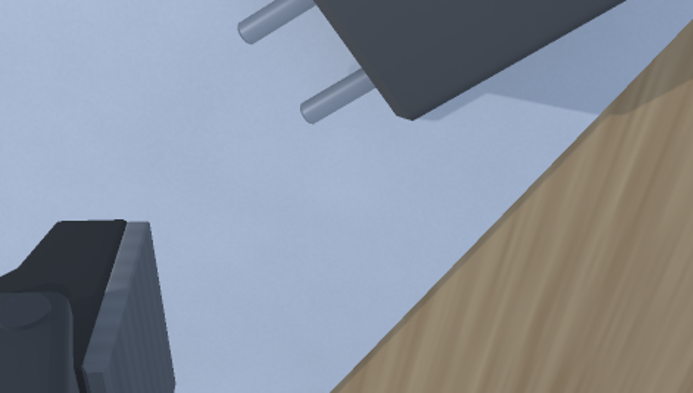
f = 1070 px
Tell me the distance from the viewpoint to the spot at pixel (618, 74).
Close to 202 mm.
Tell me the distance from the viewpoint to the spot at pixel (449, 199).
Close to 217 mm.
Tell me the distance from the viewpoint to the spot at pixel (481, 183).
Close to 215 mm.
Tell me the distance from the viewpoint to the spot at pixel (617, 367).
Close to 244 mm.
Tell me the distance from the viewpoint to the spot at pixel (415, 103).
Close to 184 mm.
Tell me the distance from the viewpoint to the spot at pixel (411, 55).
Close to 179 mm.
